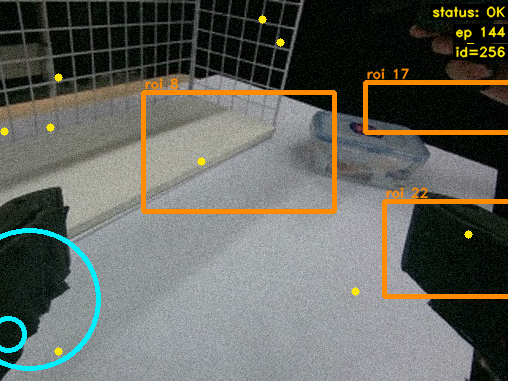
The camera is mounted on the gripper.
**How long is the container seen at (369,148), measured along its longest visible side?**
roughly 0.124 m

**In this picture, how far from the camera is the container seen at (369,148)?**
roughly 0.372 m

